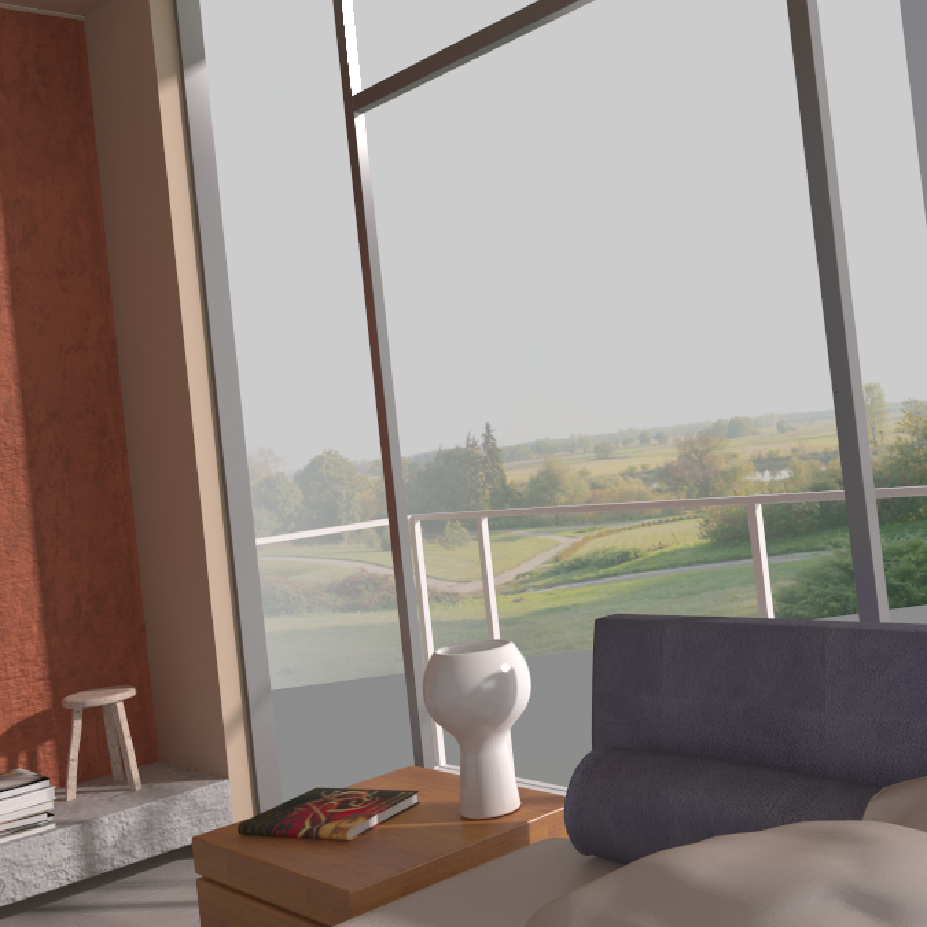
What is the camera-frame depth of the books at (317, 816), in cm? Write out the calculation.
Opposite edges: (239, 831), (417, 792)
Physical size across the view ≈ 38.9 cm
Apparent size = √((417 - 239)² + (831 - 792)²) = 182 px
Focal length ≈ 1220 px
Distance from the camera = focal length × physical size / apparent size = 1220 × 38.9 / 182 = 260.8 cm
